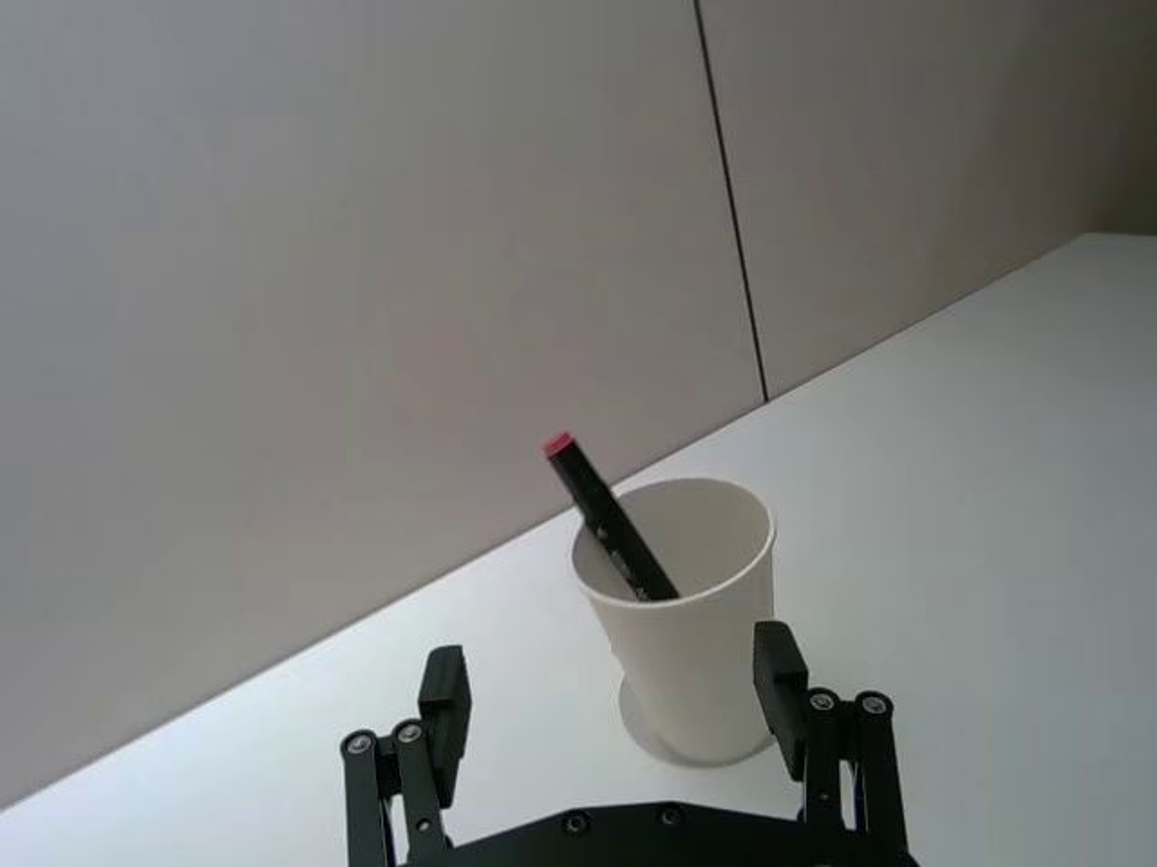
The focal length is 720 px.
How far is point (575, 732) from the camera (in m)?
0.361
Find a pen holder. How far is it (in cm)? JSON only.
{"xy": [680, 649], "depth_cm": 27.1}
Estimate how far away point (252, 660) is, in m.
0.473
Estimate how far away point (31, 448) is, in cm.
37.7
